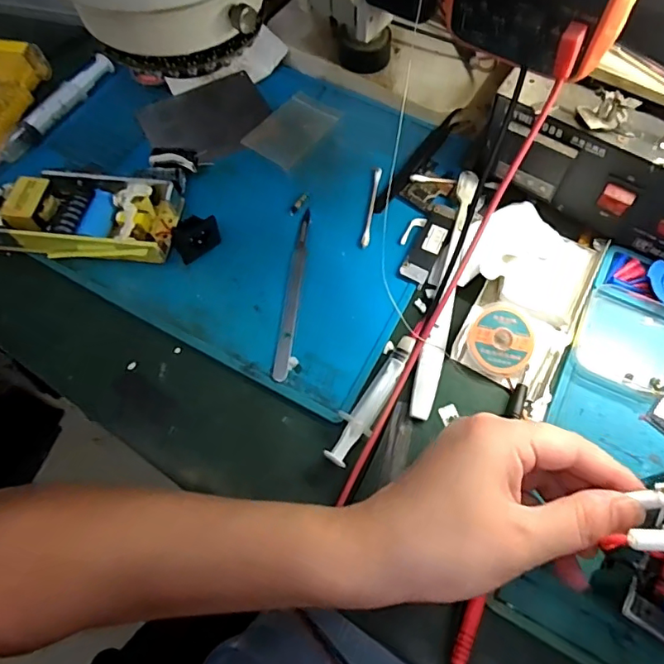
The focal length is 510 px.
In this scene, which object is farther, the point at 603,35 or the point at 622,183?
the point at 622,183

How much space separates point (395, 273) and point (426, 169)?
9.4 centimetres

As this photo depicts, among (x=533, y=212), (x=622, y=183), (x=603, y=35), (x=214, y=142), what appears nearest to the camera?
(x=603, y=35)

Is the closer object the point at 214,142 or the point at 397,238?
the point at 397,238

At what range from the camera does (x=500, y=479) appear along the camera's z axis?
0.764 feet

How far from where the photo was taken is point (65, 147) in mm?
401

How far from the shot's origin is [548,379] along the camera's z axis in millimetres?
320

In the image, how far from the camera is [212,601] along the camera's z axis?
255 mm

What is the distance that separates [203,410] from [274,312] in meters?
0.075

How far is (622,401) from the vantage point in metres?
0.314

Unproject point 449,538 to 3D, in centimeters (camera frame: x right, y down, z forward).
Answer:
(5.0, 8.5, 22.7)

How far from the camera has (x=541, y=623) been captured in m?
0.277

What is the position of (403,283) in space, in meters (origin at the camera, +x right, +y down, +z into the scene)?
(0.050, -0.035, 0.347)

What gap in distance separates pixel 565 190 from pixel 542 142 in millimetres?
49

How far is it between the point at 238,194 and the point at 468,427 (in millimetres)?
240

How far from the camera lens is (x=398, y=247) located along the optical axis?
1.174 feet

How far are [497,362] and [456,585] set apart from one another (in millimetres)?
136

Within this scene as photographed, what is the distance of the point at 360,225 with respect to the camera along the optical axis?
1.201 ft

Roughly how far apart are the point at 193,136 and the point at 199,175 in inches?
1.66

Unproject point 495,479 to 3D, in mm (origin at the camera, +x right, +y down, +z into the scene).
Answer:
(73, 63, 232)

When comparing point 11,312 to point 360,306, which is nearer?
point 360,306

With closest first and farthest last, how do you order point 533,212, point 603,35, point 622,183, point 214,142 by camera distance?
1. point 603,35
2. point 622,183
3. point 533,212
4. point 214,142

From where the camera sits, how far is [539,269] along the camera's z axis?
34.0 centimetres
